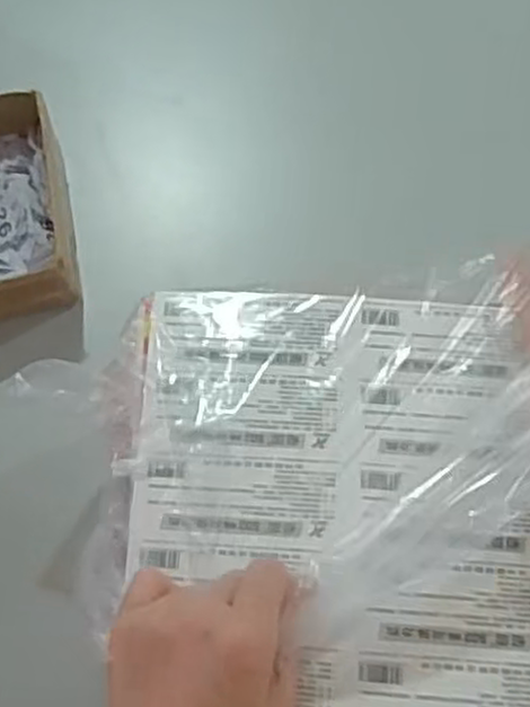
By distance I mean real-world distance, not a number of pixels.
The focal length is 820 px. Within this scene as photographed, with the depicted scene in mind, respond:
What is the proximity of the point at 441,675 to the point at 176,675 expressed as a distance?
13.9 cm

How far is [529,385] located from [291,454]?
0.133 metres

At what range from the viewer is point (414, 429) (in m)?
0.464

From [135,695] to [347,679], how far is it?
109 millimetres

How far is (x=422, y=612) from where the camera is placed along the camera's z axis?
0.430 m

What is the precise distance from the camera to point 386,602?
1.415 ft

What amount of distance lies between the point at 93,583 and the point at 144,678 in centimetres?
8.4

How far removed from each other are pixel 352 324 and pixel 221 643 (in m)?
0.202

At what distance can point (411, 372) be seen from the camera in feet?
1.564

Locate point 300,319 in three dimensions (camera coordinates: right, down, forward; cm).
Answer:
(2.0, -1.9, 49.1)

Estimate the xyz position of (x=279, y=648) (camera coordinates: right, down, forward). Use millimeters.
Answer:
(6, 141, 392)

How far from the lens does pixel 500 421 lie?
0.450 metres

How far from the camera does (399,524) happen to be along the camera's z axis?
1.451 ft

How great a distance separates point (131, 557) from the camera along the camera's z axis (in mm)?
447

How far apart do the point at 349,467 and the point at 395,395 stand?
0.050 m

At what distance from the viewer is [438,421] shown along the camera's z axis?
46.3cm

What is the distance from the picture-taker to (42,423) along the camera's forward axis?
65.6 cm

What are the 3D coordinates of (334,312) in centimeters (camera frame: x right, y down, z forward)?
(4.0, -2.3, 49.3)
